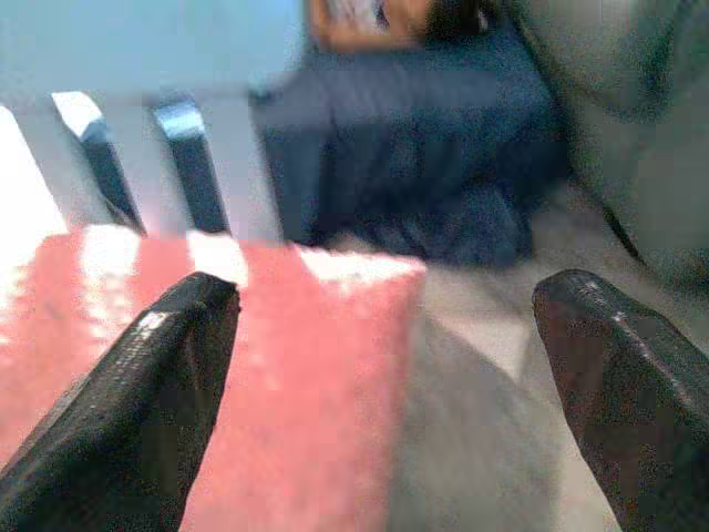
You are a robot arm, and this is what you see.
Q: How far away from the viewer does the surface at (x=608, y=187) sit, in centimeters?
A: I'd estimate 76.3 centimeters.
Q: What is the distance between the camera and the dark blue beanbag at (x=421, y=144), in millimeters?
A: 783 millimeters, roughly.
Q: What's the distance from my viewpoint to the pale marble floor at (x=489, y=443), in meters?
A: It's about 0.595 meters away.
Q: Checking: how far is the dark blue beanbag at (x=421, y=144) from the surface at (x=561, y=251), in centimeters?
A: approx 31.2 centimeters
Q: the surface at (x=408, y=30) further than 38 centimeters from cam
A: yes
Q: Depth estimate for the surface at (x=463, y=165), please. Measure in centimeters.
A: Depth: 80.4 centimeters.
